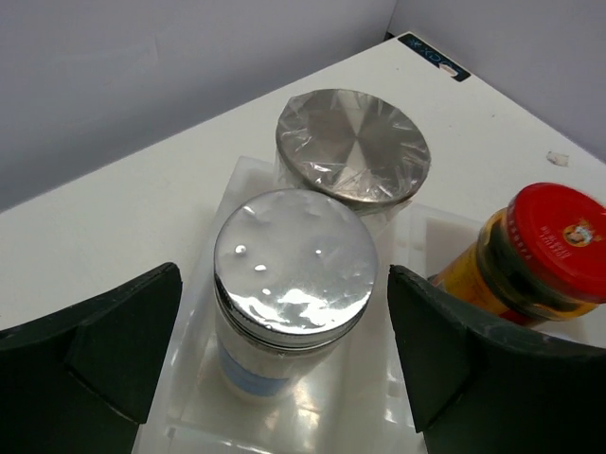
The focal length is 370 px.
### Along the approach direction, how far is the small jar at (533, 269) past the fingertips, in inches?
0.5 inches

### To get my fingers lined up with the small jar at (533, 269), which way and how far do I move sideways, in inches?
4.6 inches to the right

